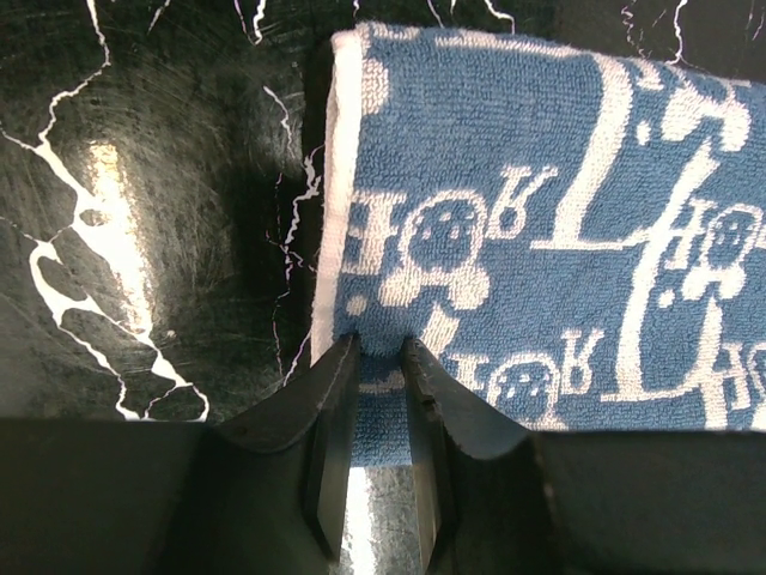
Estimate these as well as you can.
### Which side would I find the blue towel at (x=543, y=206) on relative to my fingers, left or right? Reply in plain English.
Right, as far as I can tell.

### How far does the camera sit from the blue towel at (x=543, y=206) in cm? No need to be exact. Reply in plain English.
Roughly 14 centimetres from the viewpoint.

